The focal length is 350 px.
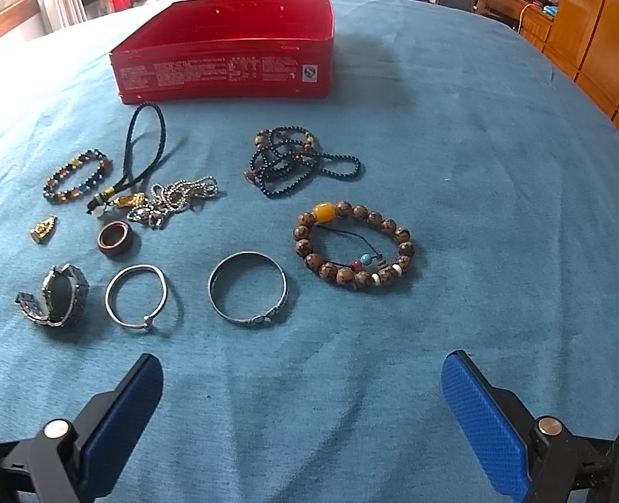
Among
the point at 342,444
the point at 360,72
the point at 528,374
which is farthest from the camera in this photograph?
the point at 360,72

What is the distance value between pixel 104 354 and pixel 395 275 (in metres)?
0.19

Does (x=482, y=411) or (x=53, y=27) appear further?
(x=53, y=27)

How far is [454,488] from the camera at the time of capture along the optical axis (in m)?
0.15

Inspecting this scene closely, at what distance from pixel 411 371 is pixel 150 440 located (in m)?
0.15

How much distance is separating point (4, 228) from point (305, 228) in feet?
0.94

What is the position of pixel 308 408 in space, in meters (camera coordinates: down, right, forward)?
(0.084, 0.000, 0.173)

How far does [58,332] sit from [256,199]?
0.17 m

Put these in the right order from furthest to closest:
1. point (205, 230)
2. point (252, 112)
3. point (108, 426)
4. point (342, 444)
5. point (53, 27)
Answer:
point (53, 27) > point (252, 112) > point (205, 230) > point (342, 444) > point (108, 426)

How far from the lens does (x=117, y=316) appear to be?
19.7 centimetres

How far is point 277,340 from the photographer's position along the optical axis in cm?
19.6

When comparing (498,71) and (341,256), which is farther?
(498,71)

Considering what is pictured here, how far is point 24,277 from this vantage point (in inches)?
8.11

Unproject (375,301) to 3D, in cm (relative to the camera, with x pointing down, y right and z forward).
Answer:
(3.1, 4.1, 21.3)

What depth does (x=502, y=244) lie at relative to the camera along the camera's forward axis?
9.61 inches

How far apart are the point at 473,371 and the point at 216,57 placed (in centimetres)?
34.3

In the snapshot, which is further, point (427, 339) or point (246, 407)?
point (427, 339)

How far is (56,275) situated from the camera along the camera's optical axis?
0.18 metres

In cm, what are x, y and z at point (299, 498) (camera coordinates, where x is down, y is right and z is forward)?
(12.6, -0.5, 14.4)

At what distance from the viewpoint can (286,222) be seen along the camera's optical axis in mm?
244

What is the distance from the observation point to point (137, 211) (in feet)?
0.80

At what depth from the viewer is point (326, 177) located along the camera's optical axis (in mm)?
272

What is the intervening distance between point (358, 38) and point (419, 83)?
0.517ft
